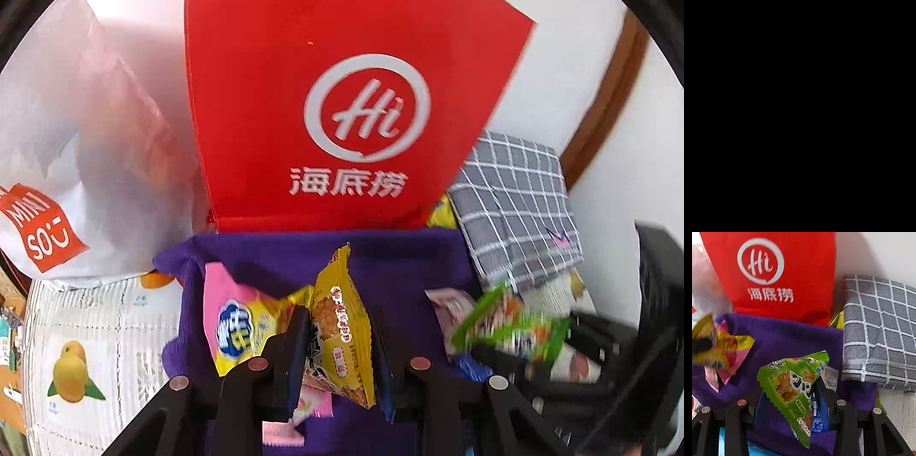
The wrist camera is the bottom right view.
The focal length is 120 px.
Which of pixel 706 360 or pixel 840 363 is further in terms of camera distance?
pixel 840 363

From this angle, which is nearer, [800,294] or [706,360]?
[706,360]

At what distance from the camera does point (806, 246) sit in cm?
12.3

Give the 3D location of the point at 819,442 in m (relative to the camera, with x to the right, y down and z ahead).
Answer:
(0.026, 0.139, 0.135)

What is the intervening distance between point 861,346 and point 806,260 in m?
0.141

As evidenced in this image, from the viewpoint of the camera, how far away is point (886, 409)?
0.156m

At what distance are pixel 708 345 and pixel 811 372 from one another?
0.121 m

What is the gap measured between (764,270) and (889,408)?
30.8 centimetres

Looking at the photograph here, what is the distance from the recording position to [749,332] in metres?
0.257

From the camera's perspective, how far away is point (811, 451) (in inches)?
4.76

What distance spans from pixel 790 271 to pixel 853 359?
0.154 m

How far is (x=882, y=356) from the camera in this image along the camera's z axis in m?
0.158

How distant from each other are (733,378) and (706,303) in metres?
0.198

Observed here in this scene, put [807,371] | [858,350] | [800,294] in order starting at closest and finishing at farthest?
[807,371]
[858,350]
[800,294]

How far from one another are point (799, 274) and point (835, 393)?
15.8 centimetres

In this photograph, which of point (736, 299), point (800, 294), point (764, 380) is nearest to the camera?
point (764, 380)

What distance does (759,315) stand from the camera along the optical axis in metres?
0.251

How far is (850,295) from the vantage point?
0.216 metres

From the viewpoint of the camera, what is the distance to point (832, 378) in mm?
178

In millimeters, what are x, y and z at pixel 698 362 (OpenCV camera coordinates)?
(-125, 21, 107)

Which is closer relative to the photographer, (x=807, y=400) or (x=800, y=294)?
(x=807, y=400)

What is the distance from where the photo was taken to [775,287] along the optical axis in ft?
0.611

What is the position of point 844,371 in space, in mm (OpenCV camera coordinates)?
(58, 39, 170)
